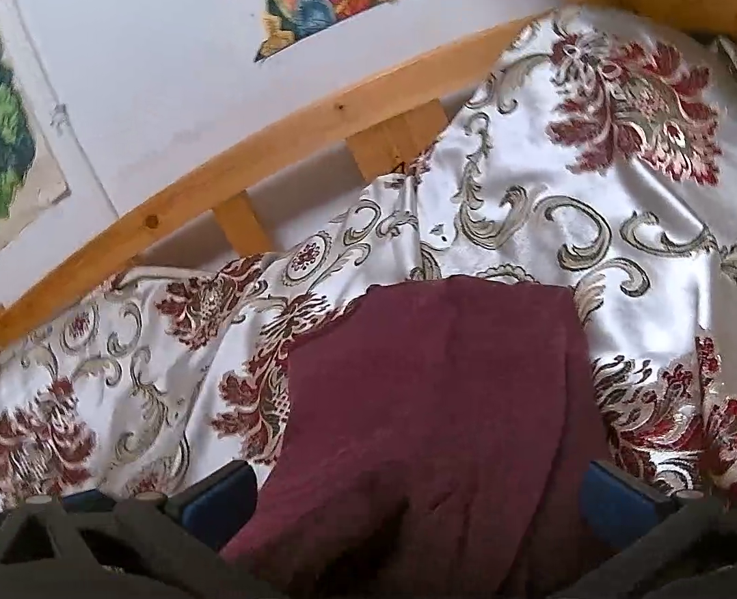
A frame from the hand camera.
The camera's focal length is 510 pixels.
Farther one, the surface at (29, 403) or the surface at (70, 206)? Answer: the surface at (70, 206)
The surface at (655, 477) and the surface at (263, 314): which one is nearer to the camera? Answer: the surface at (655, 477)
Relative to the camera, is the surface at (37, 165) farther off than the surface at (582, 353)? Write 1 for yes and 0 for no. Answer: 1
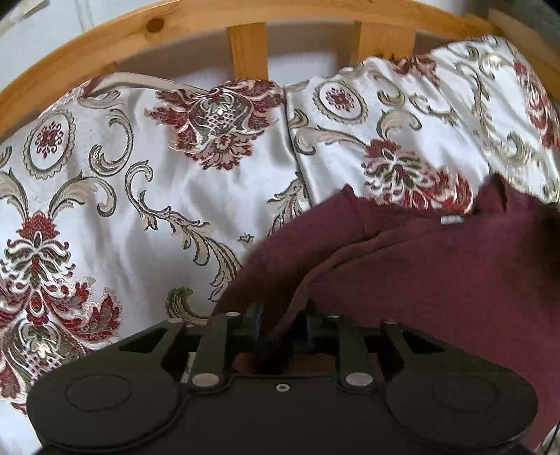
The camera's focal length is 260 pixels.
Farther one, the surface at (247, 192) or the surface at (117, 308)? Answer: the surface at (247, 192)
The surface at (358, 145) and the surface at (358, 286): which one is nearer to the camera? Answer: the surface at (358, 286)
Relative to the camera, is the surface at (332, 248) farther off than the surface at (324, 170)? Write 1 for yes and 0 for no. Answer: 0
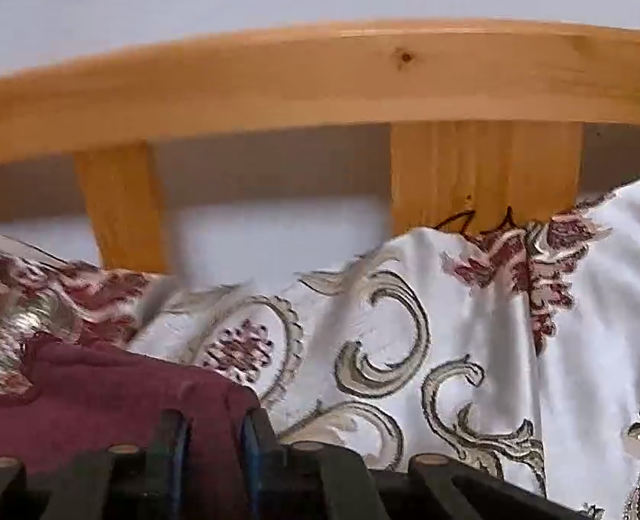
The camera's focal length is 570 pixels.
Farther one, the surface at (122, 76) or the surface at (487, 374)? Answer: the surface at (122, 76)
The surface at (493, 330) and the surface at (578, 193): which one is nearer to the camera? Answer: the surface at (493, 330)
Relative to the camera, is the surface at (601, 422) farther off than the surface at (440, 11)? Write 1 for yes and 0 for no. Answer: 0
